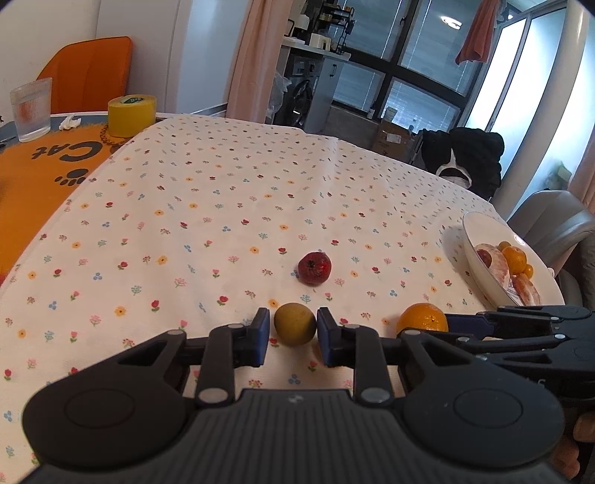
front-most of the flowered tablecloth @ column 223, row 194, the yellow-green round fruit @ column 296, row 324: the yellow-green round fruit
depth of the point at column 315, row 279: 20.5 centimetres
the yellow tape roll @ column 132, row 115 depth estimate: 31.5 centimetres
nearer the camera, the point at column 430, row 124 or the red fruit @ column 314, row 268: the red fruit @ column 314, row 268
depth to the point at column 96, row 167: 26.1 centimetres
